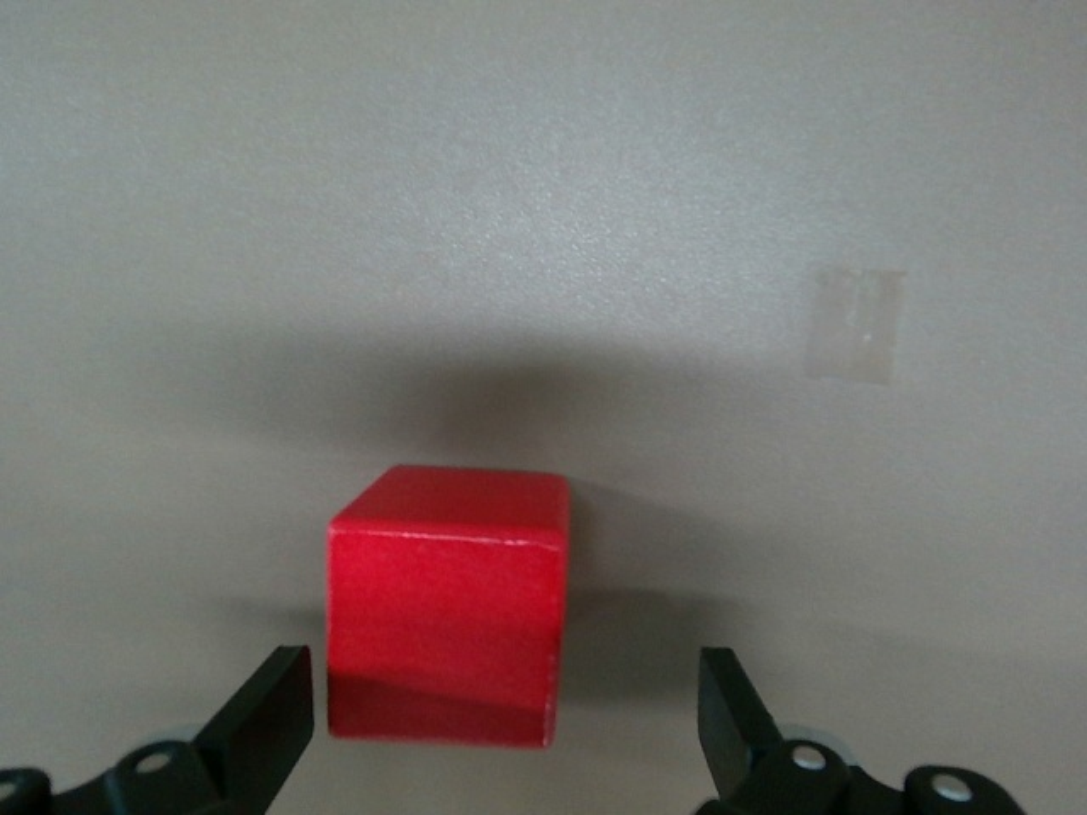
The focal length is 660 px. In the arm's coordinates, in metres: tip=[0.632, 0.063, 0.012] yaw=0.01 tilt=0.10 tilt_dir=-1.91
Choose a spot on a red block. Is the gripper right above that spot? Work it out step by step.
Red block: pixel (447, 629)
Going straight down, the gripper lands at: (507, 663)
Offset right in the image ≈ -0.011 m
Offset up in the image ≈ 0.021 m
Image right, in the arm's axes = (cos(yaw), sin(yaw)) = (cos(0.01), sin(0.01)) = (1.000, 0.010)
Image up, in the arm's axes = (-sin(yaw), cos(yaw)) = (-0.010, 1.000)
Move = offset right × image right + offset up × image up = -0.011 × (1.000, 0.010) + 0.021 × (-0.010, 1.000) = (-0.011, 0.021) m
Target = tip + move = (0.632, 0.063) + (-0.011, 0.021) = (0.621, 0.084) m
Distance to move = √((-0.011)² + 0.021²) = 0.024 m
Lined up (within 0.02 m)? 0.024 ≥ 0.02, so no
